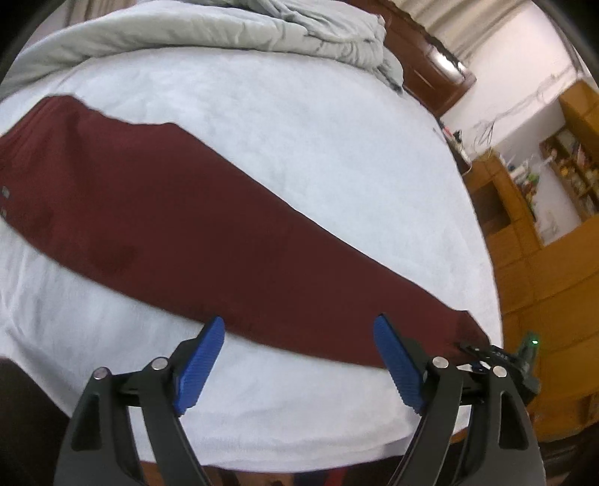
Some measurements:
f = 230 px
What is the depth value of the white bed sheet at (292, 123)? In mm, please.
Answer: 403
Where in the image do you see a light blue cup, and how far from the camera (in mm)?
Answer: not in this picture
